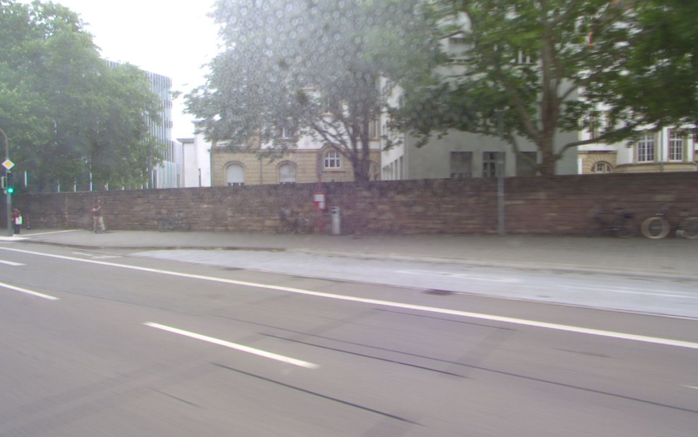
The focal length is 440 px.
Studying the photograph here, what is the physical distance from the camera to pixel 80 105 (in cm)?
2907

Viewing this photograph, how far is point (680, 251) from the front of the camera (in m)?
12.0

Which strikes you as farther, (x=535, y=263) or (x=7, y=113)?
(x=7, y=113)

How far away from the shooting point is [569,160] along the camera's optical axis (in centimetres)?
2678

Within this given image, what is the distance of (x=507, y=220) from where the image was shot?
17.0 metres

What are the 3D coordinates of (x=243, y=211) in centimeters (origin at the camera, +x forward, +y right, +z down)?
(2193, -519, -34)

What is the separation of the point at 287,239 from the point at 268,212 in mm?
4039

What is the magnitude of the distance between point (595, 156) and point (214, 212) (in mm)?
36999

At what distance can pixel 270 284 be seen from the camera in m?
9.46

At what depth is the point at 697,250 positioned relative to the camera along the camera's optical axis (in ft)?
39.7

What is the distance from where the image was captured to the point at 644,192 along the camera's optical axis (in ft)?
50.5

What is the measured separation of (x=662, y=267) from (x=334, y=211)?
1200 centimetres

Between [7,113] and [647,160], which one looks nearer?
[7,113]

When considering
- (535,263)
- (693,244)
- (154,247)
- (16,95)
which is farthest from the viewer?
(16,95)

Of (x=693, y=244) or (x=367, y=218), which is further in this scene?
(x=367, y=218)

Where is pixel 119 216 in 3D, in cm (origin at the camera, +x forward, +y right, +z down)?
(2596, -1341, -14)

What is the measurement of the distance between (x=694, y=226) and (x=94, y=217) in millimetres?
26710

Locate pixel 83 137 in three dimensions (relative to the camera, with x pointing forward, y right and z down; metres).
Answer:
(30.19, -18.07, -5.27)

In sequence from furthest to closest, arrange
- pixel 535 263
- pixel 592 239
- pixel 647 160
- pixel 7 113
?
pixel 647 160 > pixel 7 113 > pixel 592 239 > pixel 535 263

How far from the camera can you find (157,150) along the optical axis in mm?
37000

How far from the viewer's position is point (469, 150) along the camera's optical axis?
26508 millimetres

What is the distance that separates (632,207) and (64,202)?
30931 millimetres

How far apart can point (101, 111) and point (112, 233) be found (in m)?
11.3
